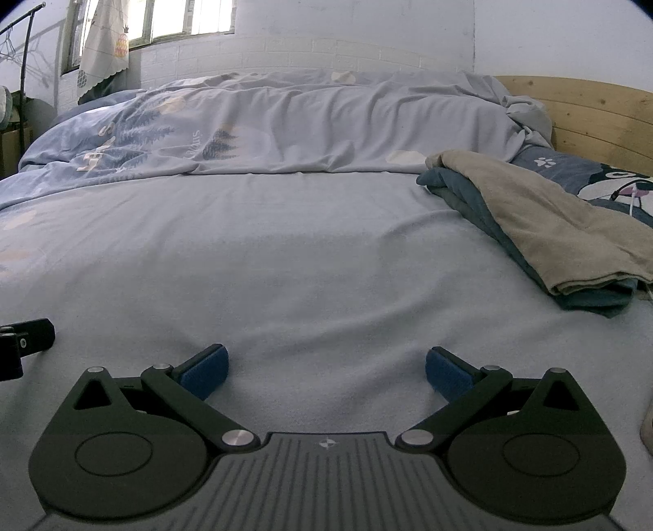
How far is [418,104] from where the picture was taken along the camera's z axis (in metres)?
0.742

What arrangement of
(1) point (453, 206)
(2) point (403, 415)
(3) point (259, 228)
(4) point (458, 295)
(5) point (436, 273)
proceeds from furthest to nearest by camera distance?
(1) point (453, 206)
(3) point (259, 228)
(5) point (436, 273)
(4) point (458, 295)
(2) point (403, 415)

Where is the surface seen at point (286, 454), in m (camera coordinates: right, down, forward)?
(-0.008, 0.033, 0.051)

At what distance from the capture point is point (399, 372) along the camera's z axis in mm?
146

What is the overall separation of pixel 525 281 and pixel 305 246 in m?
0.199

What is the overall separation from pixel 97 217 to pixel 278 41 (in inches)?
46.00

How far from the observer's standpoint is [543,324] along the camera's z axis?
0.180m

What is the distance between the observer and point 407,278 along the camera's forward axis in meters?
0.223

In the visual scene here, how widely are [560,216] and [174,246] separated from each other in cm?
40.1

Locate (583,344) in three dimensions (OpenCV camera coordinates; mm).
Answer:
(186, 49, 158)

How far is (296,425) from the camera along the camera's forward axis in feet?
0.389

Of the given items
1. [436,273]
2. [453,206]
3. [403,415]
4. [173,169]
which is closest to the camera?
[403,415]

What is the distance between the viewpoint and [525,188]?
0.958 ft

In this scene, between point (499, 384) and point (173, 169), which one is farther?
point (173, 169)

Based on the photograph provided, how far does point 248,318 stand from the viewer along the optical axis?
6.94 inches

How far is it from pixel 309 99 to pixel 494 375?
878 mm

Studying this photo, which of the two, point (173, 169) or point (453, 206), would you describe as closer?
point (453, 206)

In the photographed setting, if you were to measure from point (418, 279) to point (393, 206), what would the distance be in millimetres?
180

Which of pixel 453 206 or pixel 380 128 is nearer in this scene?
pixel 453 206

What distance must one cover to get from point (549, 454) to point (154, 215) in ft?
1.207

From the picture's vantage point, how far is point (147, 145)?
25.14 inches

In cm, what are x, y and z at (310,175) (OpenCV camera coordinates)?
(-2.7, -17.6, 51.4)

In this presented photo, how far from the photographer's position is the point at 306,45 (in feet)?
3.378
